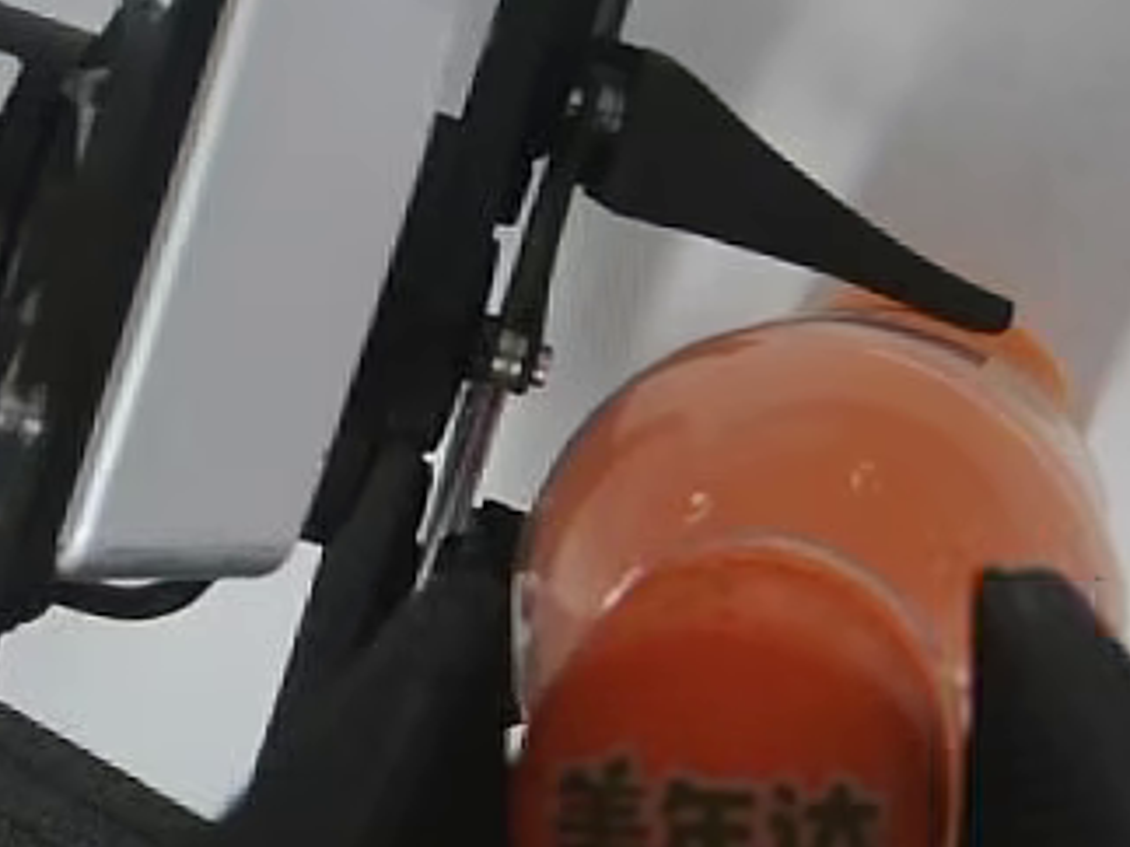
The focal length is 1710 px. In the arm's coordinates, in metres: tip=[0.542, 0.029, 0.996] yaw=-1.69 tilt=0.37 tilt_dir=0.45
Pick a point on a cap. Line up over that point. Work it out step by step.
Cap: at (743, 838)
Going straight down, the gripper lands at: (751, 708)
Gap right in the image ≈ 0.002 m
Gap up in the image ≈ -0.005 m
Image right, in the arm's axes = (cos(yaw), sin(yaw)) = (cos(-1.69), sin(-1.69)) = (-0.119, -0.993)
Image up, in the arm's axes = (-sin(yaw), cos(yaw)) = (0.993, -0.119)
Move = gap right × image right + gap up × image up = 0.002 × (-0.119, -0.993) + (-0.005) × (0.993, -0.119) = (-0.005, -0.001) m
Target = tip + move = (0.542, 0.029) + (-0.005, -0.001) = (0.537, 0.028) m
Distance to move = √((-0.005)² + (-0.001)²) = 0.005 m
Lined up before moving (within 0.02 m)? 0.005 < 0.02, so yes
